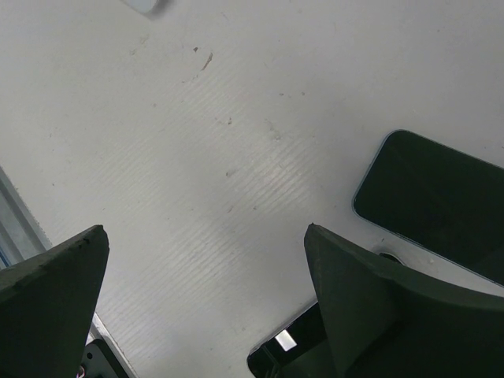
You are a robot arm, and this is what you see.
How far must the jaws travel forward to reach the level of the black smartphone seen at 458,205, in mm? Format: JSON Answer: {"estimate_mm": 61}
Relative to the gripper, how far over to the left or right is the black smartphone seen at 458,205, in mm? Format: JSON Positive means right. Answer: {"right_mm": 175}
